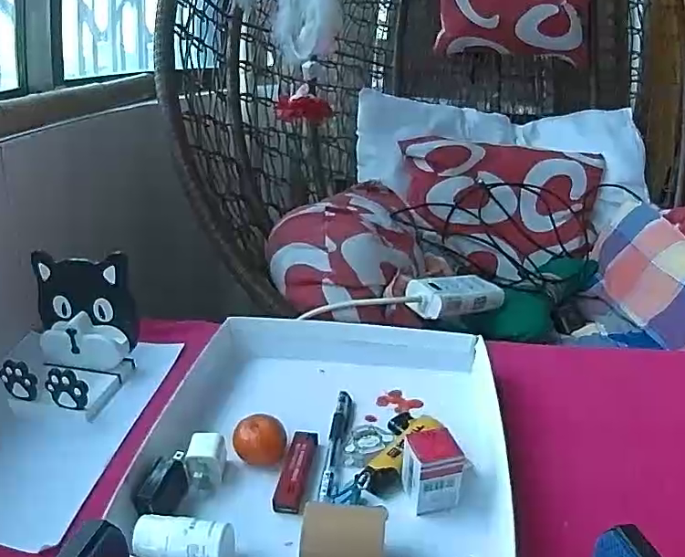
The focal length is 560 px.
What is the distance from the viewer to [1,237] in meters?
0.533

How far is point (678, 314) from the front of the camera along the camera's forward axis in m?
0.621

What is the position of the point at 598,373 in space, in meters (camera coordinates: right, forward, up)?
(0.264, 0.531, -0.090)

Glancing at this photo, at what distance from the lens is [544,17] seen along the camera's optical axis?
95.1 centimetres

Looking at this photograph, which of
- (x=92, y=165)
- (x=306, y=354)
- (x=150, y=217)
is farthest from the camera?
(x=150, y=217)

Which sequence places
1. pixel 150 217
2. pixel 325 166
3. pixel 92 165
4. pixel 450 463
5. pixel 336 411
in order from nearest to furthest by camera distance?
pixel 450 463 → pixel 336 411 → pixel 92 165 → pixel 150 217 → pixel 325 166

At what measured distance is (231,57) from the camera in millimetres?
778

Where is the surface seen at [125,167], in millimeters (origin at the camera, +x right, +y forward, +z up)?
(-333, 819, 181)

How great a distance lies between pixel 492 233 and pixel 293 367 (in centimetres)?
52.8

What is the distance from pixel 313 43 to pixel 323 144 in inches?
11.55

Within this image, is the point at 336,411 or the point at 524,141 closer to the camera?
the point at 336,411

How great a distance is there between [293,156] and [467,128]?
14.34 inches

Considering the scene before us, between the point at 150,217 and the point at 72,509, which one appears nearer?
the point at 72,509

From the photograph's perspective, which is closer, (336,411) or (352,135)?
(336,411)

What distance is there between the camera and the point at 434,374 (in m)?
0.526

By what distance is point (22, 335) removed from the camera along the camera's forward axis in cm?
57.1

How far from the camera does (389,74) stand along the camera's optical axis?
3.580 feet

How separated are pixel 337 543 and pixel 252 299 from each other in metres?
0.375

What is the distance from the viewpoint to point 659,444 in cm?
42.0

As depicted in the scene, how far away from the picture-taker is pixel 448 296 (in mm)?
624

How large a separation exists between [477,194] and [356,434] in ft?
2.090

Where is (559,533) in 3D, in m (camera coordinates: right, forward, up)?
(0.151, 0.337, -0.171)

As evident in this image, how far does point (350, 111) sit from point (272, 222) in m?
0.363
